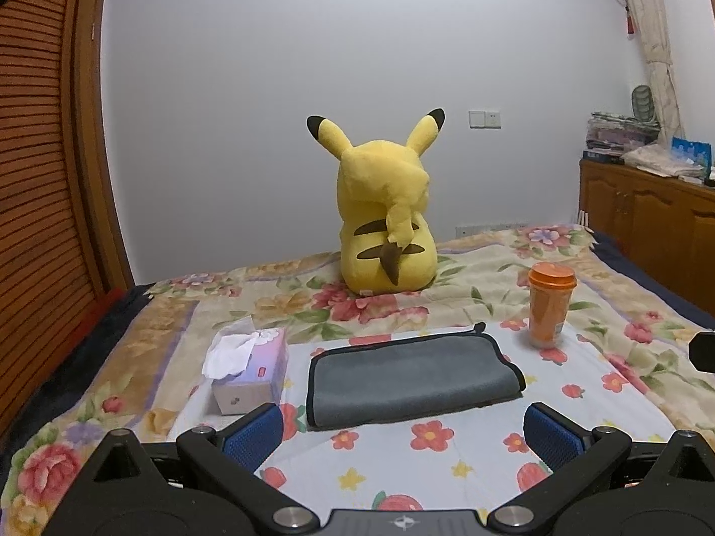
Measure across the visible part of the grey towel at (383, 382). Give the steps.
True size ≈ 31.2 cm
Opposite edges: (307, 396), (509, 360)
Size in the image = √((509 − 307)² + (396 − 360)²) = 205 px
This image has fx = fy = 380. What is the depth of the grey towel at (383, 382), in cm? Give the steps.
Depth = focal length × true size / size in the image = 380 × 31.2 / 205 = 57.8 cm
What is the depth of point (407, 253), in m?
0.857
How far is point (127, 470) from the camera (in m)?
0.074
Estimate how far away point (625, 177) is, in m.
1.535
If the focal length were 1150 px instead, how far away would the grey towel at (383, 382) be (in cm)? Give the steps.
Depth = focal length × true size / size in the image = 1150 × 31.2 / 205 = 175.0 cm
